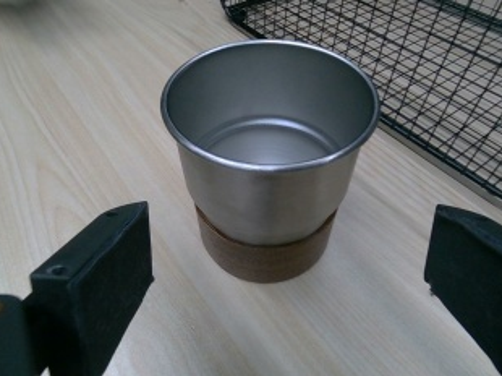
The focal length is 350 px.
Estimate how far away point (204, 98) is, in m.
0.157
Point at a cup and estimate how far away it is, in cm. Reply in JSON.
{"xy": [269, 102], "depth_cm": 17.3}
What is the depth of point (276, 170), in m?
0.106
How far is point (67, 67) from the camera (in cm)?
29.3
